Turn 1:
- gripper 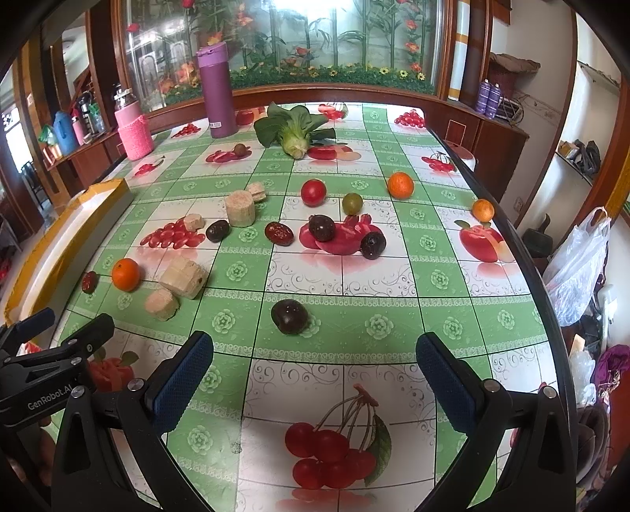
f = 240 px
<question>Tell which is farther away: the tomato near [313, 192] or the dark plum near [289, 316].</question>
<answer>tomato</answer>
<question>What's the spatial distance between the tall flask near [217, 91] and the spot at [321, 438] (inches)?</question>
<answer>22</answer>
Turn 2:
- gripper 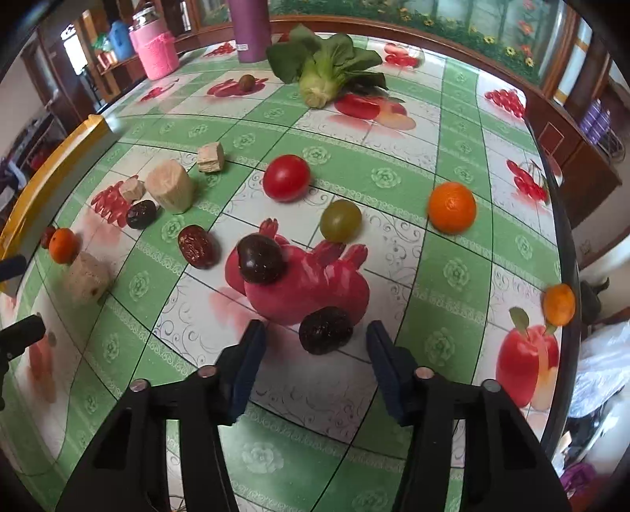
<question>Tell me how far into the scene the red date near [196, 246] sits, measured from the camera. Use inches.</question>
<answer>5</answer>
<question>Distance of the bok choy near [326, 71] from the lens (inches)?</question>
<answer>7</answer>
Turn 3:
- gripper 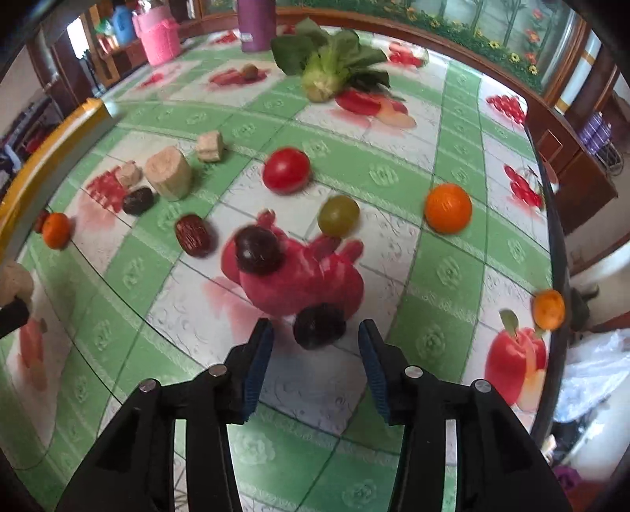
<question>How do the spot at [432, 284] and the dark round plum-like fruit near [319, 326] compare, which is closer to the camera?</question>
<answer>dark round plum-like fruit near [319, 326]</answer>
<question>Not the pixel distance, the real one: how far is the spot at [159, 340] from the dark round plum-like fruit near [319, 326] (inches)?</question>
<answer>4</answer>
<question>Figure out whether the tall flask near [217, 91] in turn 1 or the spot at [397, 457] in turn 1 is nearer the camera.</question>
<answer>spot at [397, 457] in turn 1</answer>
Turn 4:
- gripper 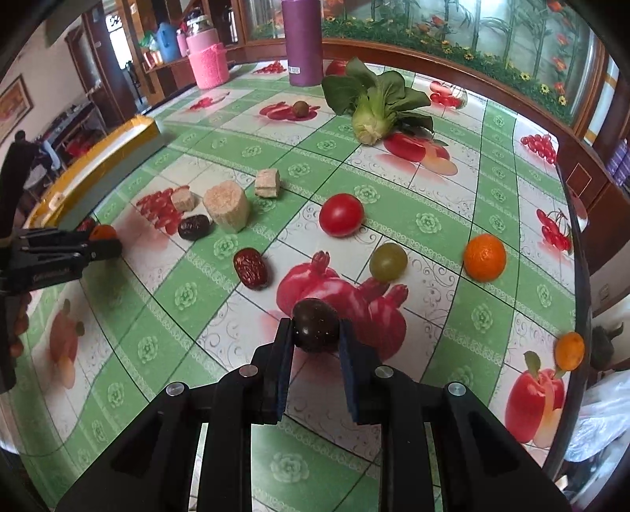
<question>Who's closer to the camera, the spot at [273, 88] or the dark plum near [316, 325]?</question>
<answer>dark plum near [316, 325]</answer>
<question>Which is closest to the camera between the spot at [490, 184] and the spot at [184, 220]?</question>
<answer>spot at [184, 220]</answer>
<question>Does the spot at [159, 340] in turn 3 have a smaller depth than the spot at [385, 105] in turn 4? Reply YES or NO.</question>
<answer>YES.</answer>
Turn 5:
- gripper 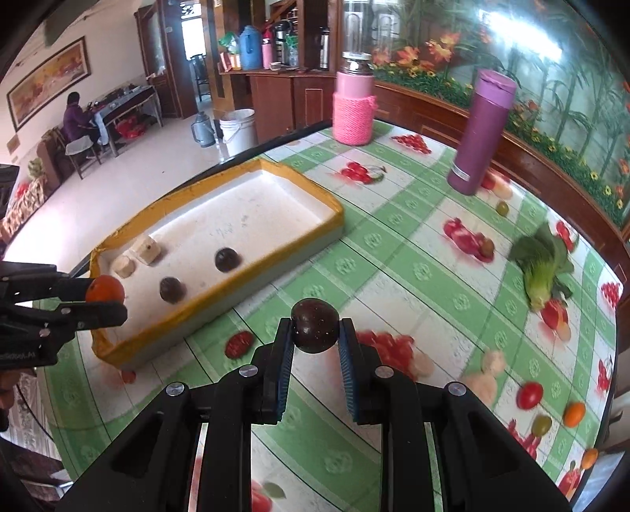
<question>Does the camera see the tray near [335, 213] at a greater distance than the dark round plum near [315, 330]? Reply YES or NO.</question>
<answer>YES.</answer>
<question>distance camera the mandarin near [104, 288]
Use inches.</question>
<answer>5</answer>
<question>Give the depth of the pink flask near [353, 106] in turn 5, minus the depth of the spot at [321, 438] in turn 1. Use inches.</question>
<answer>9</answer>
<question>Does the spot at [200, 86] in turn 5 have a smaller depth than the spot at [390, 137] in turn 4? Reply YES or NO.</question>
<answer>NO.</answer>
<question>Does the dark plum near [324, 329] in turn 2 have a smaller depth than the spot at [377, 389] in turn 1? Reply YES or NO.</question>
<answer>YES.</answer>
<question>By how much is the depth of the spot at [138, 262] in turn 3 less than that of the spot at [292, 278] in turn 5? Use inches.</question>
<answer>4</answer>
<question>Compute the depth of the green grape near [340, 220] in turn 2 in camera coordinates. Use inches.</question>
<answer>5</answer>
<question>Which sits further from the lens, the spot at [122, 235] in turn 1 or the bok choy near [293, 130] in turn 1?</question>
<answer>bok choy near [293, 130] in turn 1</answer>
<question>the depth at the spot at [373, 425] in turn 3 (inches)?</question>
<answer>4</answer>
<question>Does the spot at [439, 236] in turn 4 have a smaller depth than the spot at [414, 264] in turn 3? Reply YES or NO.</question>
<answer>NO.</answer>
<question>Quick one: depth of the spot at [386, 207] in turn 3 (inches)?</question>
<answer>6</answer>
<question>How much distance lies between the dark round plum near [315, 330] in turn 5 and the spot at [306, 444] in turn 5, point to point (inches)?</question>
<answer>5</answer>
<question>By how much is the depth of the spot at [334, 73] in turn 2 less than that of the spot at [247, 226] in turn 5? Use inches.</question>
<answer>4</answer>
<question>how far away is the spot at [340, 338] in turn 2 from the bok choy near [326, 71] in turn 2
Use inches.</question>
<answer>10</answer>
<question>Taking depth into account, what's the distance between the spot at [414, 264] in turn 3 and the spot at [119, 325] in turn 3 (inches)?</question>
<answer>8</answer>
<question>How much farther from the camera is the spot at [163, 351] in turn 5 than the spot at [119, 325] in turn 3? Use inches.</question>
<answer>3</answer>
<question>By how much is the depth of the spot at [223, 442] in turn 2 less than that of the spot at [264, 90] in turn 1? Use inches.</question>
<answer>34</answer>
